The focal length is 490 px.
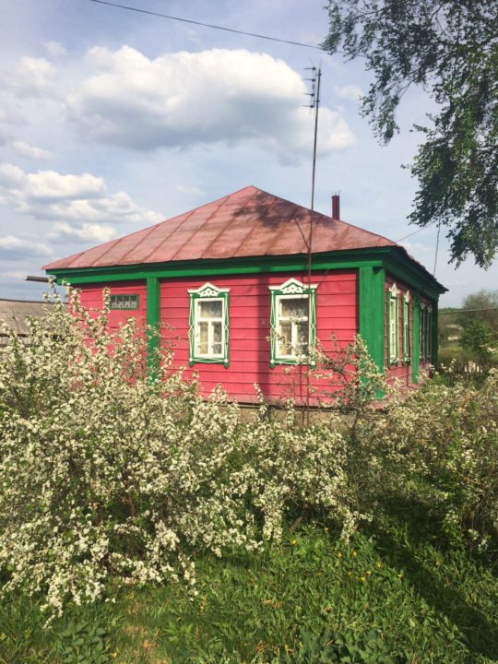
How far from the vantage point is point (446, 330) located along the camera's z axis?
31.6 meters

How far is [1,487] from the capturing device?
4.11 metres

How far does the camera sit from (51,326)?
486 centimetres

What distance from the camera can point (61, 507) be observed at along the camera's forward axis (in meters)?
4.12

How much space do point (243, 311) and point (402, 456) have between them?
6110 millimetres

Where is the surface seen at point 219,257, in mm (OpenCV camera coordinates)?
(-661, -1637, 10867)

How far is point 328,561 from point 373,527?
37.3 inches

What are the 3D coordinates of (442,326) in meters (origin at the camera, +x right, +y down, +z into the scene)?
(13.13, -0.41, 33.50)

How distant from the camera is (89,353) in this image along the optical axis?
15.0 ft

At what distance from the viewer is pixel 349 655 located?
11.7ft

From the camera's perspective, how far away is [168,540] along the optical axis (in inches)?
163

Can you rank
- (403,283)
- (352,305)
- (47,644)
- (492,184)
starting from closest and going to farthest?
(47,644)
(352,305)
(403,283)
(492,184)

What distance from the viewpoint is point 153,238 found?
13070 mm

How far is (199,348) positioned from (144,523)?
7.09 meters

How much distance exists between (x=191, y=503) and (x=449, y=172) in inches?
620

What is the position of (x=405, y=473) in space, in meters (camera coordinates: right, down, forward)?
(1.99, 1.81, 6.29)

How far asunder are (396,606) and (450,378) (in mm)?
9720

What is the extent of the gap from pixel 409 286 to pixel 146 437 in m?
11.3

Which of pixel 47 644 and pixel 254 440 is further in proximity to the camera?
pixel 254 440

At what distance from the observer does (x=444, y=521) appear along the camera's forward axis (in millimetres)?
4879

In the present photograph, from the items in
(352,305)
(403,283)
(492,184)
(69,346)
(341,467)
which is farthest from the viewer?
(492,184)

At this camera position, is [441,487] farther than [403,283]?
No

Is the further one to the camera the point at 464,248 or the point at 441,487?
the point at 464,248
